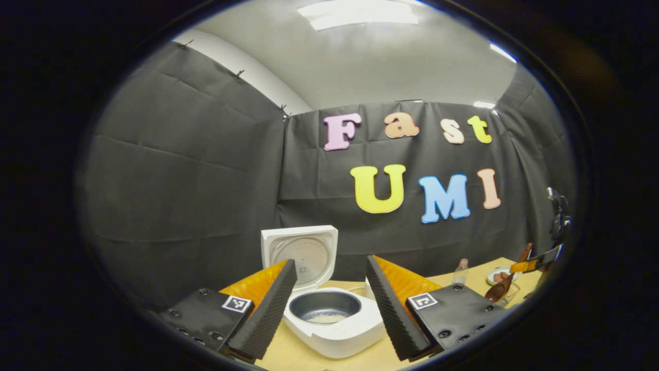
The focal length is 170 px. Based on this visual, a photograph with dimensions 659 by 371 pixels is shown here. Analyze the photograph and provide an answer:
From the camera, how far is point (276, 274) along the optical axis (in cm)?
11.4

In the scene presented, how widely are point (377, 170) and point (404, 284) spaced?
3.250 ft

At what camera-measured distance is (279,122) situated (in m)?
1.318

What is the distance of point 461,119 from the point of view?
38.04 inches

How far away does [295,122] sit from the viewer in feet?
4.453

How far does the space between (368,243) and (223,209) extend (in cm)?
83.6

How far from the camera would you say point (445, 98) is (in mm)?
2002

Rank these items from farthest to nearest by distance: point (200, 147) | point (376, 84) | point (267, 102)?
point (376, 84) > point (267, 102) > point (200, 147)

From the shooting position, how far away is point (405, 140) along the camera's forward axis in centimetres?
104.2

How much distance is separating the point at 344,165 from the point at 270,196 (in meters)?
0.566

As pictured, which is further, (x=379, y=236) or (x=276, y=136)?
(x=276, y=136)

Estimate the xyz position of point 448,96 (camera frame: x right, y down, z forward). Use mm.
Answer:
(2125, -1842, 1922)

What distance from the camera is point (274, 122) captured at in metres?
1.247

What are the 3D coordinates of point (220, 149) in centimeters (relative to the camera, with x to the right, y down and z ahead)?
(-59.2, -22.9, 73.1)

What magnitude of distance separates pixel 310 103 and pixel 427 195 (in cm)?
319.7

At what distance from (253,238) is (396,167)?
1.020 metres

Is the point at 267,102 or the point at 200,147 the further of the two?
the point at 267,102

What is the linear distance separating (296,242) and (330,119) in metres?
1.154

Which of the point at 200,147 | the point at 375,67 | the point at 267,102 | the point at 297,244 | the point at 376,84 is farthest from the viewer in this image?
the point at 376,84

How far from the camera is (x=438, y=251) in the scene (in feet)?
2.543

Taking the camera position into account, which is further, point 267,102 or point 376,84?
point 376,84

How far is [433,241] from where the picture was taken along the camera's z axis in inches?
31.65

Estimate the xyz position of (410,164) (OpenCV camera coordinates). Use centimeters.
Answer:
(52.8, -17.0, 98.3)
